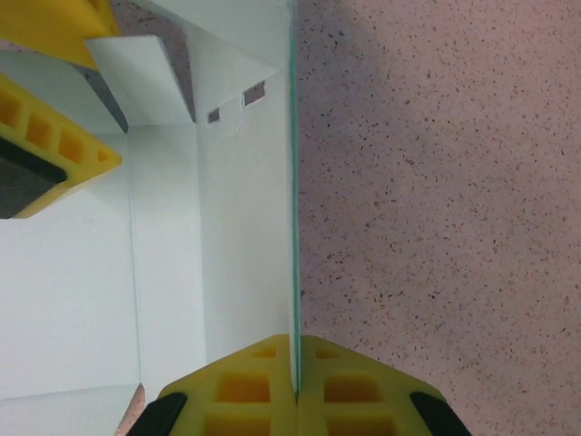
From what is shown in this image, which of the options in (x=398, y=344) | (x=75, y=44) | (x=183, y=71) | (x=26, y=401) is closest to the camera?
(x=75, y=44)

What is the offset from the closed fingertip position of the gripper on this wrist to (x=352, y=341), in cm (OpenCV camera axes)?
(4.1, 4.8, 15.3)

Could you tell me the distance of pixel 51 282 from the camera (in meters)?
0.184

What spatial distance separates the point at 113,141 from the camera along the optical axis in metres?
0.190

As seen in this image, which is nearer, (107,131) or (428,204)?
(107,131)

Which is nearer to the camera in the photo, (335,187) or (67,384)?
(67,384)

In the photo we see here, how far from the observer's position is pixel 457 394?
10.40 inches

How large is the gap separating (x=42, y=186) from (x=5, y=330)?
11.6cm

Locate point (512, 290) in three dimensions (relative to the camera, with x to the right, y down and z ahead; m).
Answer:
(0.179, 0.056, 0.286)

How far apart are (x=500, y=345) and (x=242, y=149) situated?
0.268 metres

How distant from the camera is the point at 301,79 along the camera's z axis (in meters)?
0.253

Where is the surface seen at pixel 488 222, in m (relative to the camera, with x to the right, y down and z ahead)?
(0.159, 0.000, 0.285)

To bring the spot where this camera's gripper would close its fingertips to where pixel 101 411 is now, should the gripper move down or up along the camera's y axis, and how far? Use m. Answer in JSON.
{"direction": "down", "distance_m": 0.066}

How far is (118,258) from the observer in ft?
0.622

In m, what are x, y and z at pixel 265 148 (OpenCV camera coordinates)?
(-0.008, -0.021, 0.103)

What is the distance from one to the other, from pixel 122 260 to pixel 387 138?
19.8cm

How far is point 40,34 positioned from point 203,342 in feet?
0.536

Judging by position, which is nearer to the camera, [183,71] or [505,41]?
[183,71]

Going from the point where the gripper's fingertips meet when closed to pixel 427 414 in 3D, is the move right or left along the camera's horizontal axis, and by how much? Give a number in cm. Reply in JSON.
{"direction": "right", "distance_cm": 2.0}

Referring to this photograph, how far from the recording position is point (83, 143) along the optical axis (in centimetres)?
12.4

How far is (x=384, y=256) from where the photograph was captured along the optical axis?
0.258 m

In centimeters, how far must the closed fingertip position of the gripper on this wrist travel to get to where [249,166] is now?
6.1

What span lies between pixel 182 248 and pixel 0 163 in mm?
103

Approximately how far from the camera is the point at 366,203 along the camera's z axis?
258 mm

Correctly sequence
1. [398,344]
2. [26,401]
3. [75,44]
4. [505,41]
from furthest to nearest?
[505,41] → [398,344] → [26,401] → [75,44]

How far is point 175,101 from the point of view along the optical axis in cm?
17.6

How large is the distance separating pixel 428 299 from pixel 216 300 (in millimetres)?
169
